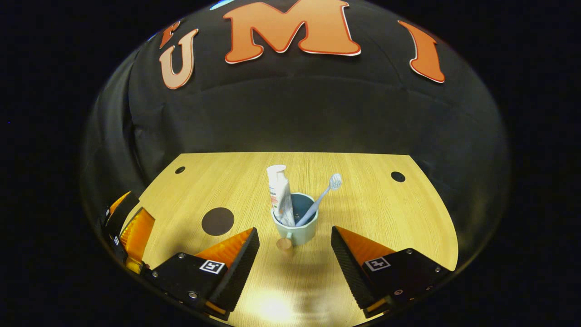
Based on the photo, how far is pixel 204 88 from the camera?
1.132 feet

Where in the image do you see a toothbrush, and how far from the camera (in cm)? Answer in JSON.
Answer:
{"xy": [320, 200], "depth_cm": 20.9}

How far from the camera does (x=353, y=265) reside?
70 mm

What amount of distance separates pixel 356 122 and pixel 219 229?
0.480m

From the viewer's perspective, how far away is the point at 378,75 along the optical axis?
0.247 metres

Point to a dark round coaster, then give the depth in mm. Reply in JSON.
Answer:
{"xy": [218, 221], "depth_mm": 297}

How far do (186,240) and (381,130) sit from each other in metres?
0.642

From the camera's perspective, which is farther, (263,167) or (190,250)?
(263,167)

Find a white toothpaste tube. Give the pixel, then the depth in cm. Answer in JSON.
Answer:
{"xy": [279, 193], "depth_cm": 20.3}

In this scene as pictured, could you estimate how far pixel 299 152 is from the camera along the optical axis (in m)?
0.517

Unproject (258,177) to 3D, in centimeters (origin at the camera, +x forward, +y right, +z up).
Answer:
(43.3, -10.1, -3.3)

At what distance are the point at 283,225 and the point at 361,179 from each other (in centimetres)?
29.1

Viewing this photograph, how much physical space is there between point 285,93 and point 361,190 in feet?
1.160

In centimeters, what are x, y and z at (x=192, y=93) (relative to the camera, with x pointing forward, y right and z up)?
(36.0, -35.2, 29.7)

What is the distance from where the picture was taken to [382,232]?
23.9 cm

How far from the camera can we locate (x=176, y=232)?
25.3 centimetres

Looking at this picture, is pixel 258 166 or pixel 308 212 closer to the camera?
pixel 308 212

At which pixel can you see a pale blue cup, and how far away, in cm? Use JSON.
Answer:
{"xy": [296, 231], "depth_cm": 19.6}

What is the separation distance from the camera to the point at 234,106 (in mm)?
398

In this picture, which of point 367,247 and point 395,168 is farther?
point 395,168

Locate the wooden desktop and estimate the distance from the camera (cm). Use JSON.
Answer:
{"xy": [372, 213], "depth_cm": 28.6}

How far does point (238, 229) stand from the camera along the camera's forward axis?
283 millimetres
